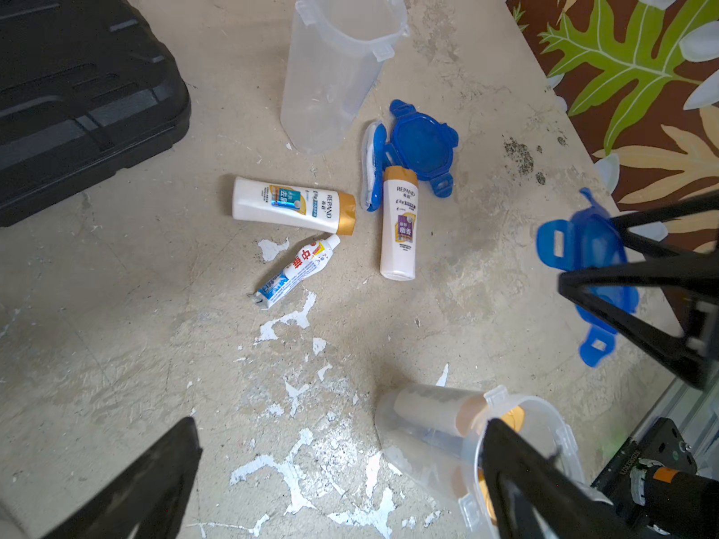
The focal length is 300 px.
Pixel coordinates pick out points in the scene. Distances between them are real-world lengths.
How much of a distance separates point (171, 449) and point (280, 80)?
1.173ft

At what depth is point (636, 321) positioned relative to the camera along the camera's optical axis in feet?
0.60

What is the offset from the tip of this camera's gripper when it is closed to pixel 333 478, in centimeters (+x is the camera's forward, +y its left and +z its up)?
(16.8, 1.8, -12.1)

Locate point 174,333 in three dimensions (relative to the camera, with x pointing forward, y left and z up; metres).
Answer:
(0.242, 0.154, -0.049)

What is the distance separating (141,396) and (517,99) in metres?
0.60

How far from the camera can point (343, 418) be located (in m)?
0.28

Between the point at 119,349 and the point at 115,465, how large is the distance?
7.7 centimetres

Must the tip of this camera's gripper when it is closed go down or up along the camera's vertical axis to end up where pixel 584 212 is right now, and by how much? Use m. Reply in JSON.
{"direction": "up", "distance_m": 0.087}

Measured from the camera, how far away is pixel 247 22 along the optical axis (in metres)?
0.34

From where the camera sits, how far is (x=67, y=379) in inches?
8.27

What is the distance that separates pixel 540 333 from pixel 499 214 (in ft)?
0.49

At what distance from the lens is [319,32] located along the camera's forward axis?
201mm

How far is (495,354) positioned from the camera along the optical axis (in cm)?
36.0

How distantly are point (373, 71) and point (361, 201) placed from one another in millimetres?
127

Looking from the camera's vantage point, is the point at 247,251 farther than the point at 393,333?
No

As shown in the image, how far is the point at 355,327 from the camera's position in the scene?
0.30m

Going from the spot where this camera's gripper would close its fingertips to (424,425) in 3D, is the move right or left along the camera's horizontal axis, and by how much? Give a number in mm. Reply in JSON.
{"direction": "right", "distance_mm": 53}

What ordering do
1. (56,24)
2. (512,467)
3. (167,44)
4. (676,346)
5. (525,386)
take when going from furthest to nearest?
(525,386) → (167,44) → (56,24) → (676,346) → (512,467)

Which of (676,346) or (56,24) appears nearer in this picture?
(676,346)

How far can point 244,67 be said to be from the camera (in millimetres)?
322

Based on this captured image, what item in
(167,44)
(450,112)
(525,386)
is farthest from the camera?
(450,112)

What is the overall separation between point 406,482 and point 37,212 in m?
0.38

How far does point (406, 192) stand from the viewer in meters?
0.33

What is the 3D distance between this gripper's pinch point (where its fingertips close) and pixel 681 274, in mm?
176

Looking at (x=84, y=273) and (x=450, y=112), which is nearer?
(x=84, y=273)

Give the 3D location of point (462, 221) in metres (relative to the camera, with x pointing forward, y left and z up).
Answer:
(0.385, -0.127, 0.056)

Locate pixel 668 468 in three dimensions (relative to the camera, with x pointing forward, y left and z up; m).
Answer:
(0.375, -0.355, -0.215)
